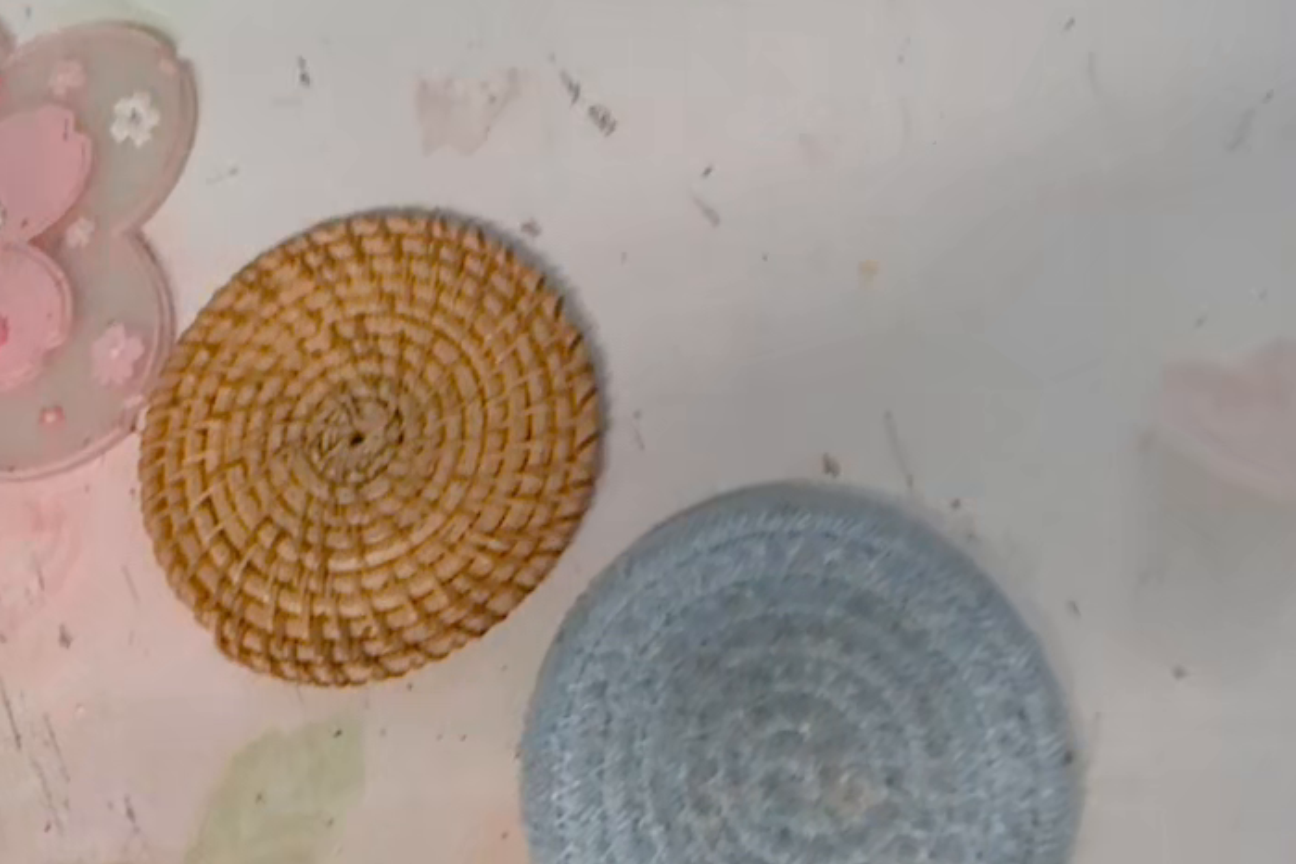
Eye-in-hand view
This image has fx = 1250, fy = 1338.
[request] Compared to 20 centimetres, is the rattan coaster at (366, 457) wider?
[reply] no
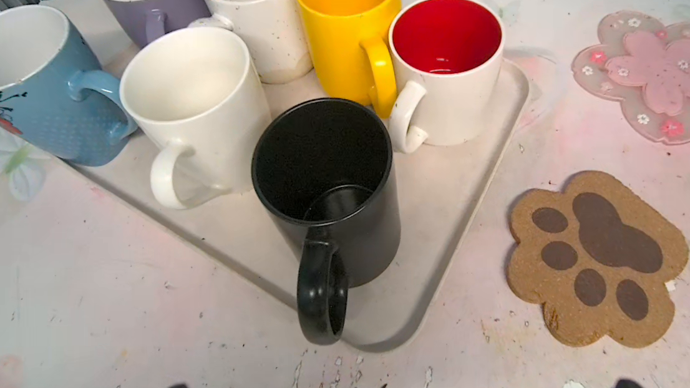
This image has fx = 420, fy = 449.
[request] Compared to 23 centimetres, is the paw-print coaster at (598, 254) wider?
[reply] no
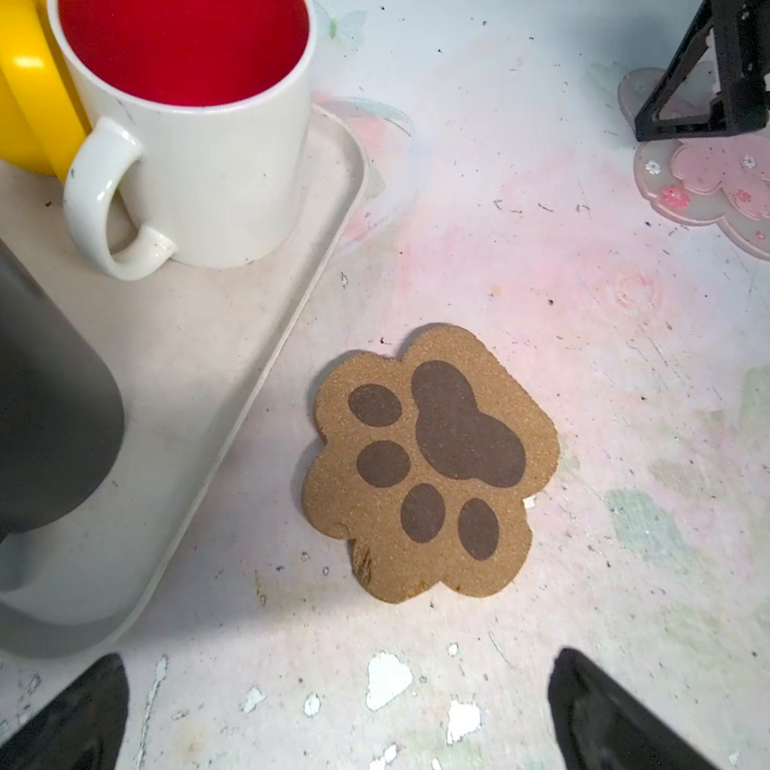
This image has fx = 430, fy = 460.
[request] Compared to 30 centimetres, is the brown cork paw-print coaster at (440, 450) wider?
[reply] no
